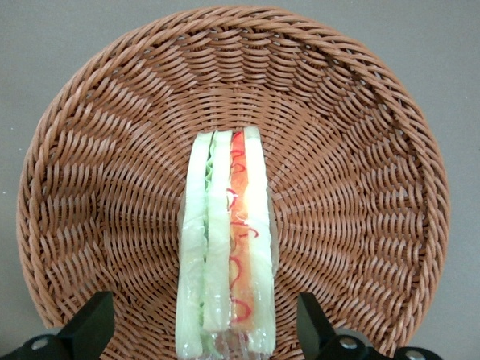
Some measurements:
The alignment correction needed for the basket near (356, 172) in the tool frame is 115 millimeters to the right and 57 millimeters up.
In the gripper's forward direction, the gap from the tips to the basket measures 102 millimeters.
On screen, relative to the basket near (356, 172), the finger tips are lower.
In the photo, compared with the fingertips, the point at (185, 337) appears lower.
